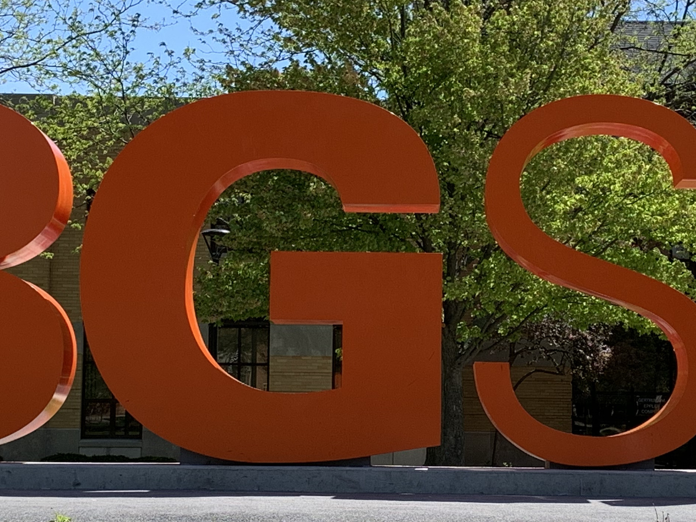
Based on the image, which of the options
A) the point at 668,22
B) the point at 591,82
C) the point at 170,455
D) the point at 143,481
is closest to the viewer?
the point at 143,481

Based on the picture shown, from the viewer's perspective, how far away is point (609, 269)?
15.1m

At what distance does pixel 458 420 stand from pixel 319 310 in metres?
8.40

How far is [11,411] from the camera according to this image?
50.1ft

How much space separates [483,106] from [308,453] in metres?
6.82

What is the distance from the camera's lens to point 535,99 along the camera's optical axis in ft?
68.3

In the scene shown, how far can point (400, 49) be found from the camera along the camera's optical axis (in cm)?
2089

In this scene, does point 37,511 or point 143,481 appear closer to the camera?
point 37,511

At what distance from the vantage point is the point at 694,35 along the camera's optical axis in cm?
2465

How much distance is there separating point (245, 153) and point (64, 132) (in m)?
11.6

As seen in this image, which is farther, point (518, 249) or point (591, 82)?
point (591, 82)

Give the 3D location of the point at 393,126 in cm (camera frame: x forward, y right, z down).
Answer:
(1518, 49, -144)

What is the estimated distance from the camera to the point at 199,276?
2234 cm

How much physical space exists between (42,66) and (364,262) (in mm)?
14060

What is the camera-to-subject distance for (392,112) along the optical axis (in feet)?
66.0

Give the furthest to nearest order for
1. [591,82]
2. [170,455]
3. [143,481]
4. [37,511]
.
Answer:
[170,455]
[591,82]
[143,481]
[37,511]

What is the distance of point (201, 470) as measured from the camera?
1488 centimetres

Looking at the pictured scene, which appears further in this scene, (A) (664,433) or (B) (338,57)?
(B) (338,57)

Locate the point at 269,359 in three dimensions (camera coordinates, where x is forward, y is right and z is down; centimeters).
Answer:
(3437, -191, 238)

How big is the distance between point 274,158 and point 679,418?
518 cm

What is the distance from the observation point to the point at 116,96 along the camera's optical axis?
26154 millimetres

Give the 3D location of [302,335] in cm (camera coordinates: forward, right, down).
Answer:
(3347, -106, 176)

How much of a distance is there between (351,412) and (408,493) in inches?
47.3
